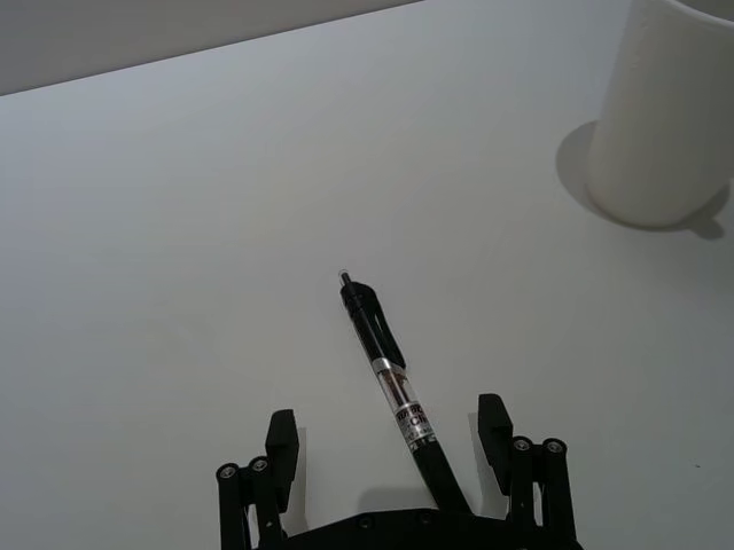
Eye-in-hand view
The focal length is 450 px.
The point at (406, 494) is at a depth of 19 centimeters.
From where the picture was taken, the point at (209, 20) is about 33 centimeters away.
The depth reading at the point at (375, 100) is 31 centimeters.
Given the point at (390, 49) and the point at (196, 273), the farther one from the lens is the point at (390, 49).
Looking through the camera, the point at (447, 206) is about 25 centimeters away.
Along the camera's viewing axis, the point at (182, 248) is 25 centimeters out.
